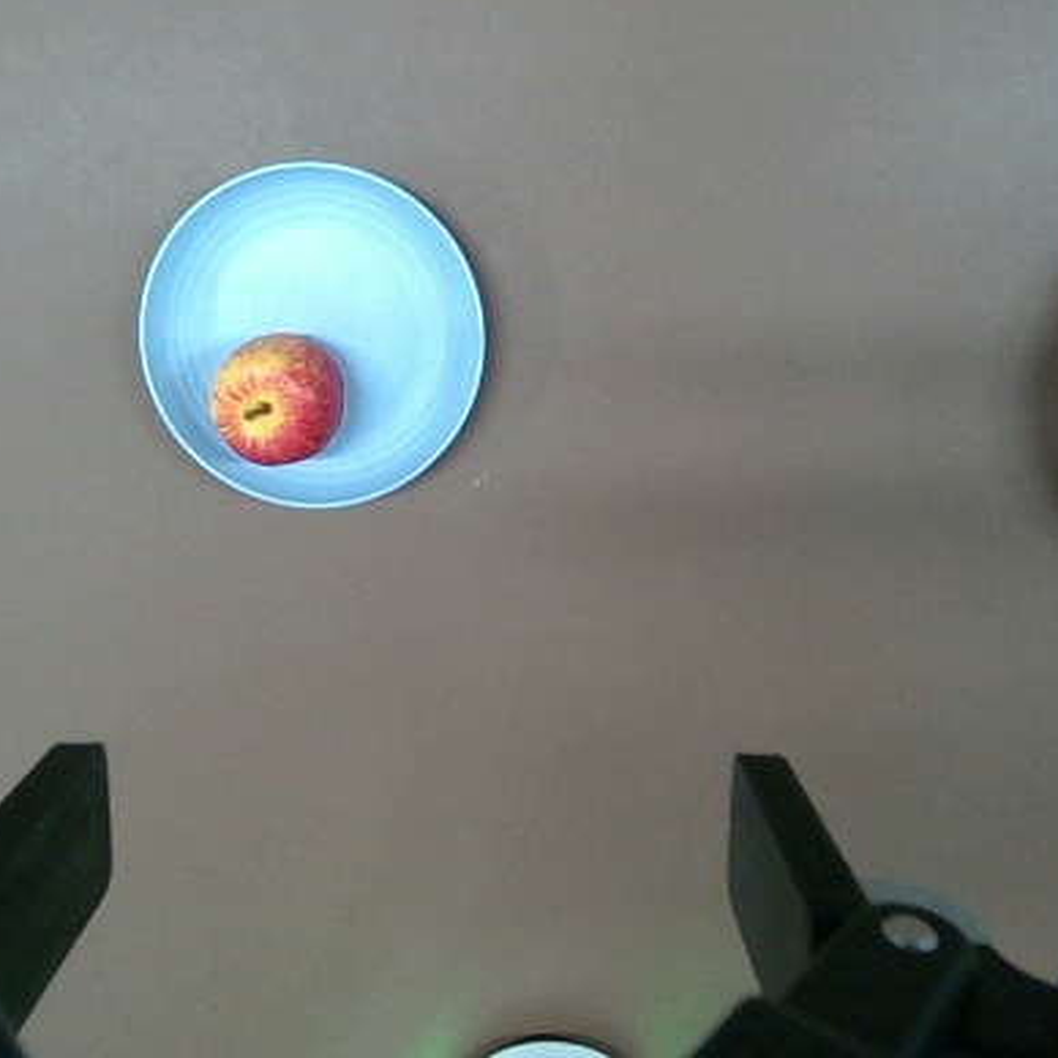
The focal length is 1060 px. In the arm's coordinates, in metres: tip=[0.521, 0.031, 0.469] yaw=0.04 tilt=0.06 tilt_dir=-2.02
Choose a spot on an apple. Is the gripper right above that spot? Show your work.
Apple: pixel (276, 404)
Spot straight below the gripper: (492, 410)
Offset right in the picture ≈ -0.115 m
Offset up in the picture ≈ 0.014 m
Picture right, in the arm's axes = (cos(yaw), sin(yaw)) = (cos(0.04), sin(0.04)) = (0.999, 0.040)
Picture up, in the arm's axes = (-sin(yaw), cos(yaw)) = (-0.040, 0.999)
Move = offset right * picture right + offset up * picture up = -0.115 * (0.999, 0.040) + 0.014 * (-0.040, 0.999) = (-0.115, 0.009) m
New position = tip + move = (0.521, 0.031) + (-0.115, 0.009) = (0.406, 0.040) m
Length of the move = sqrt((-0.115)^2 + 0.009^2) = 0.115 m
Lined up (within 0.02 m)? 0.115 >= 0.02, so no
